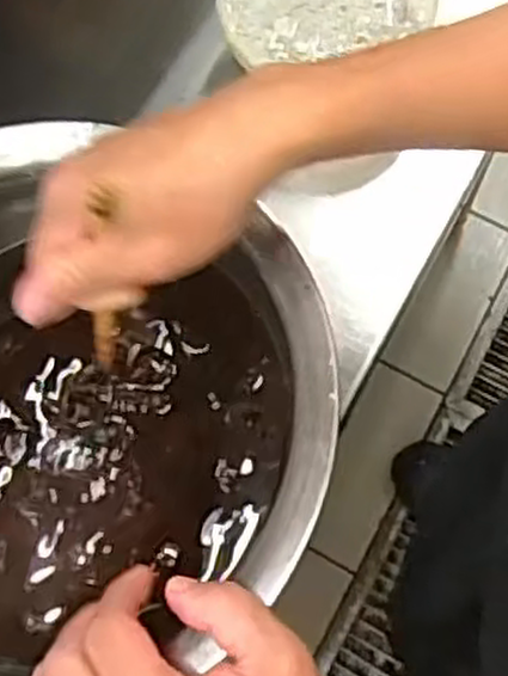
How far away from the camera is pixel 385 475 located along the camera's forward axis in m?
1.382

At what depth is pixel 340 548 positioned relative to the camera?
1.380 m

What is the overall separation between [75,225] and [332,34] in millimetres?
260

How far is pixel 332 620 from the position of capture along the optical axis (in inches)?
54.24

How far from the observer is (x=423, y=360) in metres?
1.417

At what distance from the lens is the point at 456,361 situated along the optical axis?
1.426 m

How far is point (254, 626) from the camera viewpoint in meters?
0.393

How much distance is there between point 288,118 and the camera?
1.189ft

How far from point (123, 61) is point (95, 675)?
1.539ft

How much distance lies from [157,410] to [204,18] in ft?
1.075

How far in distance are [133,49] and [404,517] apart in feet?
3.002

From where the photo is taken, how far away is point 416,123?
1.227ft

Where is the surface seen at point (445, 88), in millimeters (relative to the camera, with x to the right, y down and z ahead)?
(81, -105, 361)

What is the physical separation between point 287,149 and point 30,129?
17.6 centimetres

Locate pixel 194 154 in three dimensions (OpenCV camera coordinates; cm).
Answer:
(-2.5, -7.7, 36.3)

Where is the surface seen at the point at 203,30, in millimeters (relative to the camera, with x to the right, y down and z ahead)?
(-39, -239, 665)

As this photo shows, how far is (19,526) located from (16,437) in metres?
0.049

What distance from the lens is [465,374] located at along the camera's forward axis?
1426 mm
